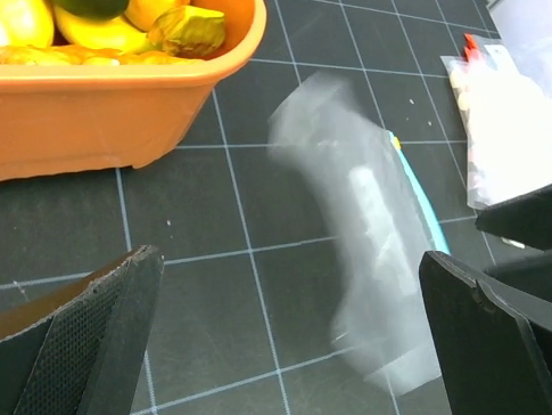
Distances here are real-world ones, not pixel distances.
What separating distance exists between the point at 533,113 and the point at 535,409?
2.406ft

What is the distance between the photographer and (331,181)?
0.48m

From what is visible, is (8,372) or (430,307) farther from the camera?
(430,307)

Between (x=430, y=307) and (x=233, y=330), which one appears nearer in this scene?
(x=430, y=307)

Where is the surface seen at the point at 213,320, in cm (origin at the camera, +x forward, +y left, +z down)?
(37.3, 5.1, 9.4)

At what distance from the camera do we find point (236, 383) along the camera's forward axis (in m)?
0.36

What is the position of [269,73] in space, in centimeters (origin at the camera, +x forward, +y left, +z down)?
(50.1, 0.7, -15.0)

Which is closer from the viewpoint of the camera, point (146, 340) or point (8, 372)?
point (8, 372)

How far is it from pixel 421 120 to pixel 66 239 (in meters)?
0.45

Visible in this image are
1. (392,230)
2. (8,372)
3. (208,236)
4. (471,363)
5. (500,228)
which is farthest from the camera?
(392,230)

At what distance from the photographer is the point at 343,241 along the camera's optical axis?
45.6cm

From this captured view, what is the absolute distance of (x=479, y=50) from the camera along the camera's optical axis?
681 millimetres

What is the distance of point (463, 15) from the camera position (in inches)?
28.83

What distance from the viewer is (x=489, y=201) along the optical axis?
0.52 metres

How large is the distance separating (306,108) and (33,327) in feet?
1.46

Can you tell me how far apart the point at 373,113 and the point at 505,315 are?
48.5 cm

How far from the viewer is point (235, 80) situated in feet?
1.57

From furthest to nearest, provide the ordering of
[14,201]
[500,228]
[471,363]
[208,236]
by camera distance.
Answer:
[208,236] → [14,201] → [500,228] → [471,363]

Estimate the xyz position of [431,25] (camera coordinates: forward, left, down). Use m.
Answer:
(0.679, -0.243, -0.283)

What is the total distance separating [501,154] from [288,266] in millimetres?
358

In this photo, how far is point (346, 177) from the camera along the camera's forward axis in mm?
481

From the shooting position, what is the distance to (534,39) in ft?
2.48

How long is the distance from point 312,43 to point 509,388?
20.50 inches
